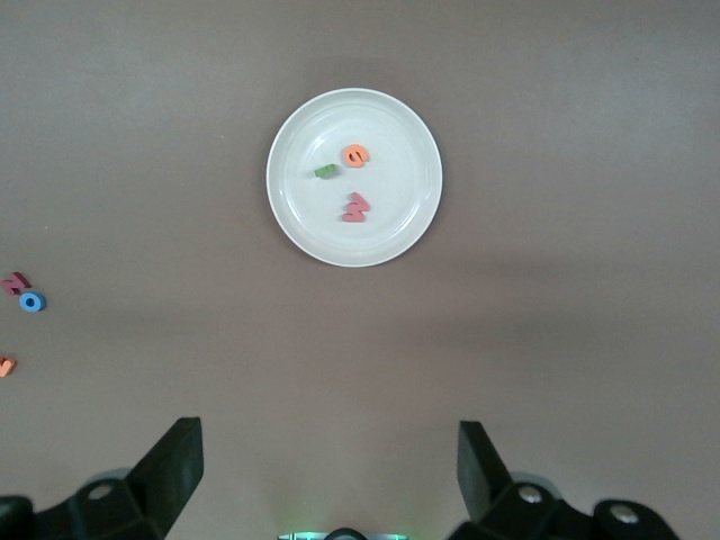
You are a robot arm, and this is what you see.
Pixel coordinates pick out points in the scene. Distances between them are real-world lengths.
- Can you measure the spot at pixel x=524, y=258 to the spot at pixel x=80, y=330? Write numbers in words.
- Fifty-seven centimetres.
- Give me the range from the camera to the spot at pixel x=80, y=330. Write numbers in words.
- Fifty-five centimetres.
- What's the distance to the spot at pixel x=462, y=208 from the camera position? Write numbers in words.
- Fifty-three centimetres.
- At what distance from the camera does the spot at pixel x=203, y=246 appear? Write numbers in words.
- Fifty-three centimetres.
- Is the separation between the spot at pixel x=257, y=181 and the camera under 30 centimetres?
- No.
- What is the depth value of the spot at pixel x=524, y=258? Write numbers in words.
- Fifty-four centimetres.
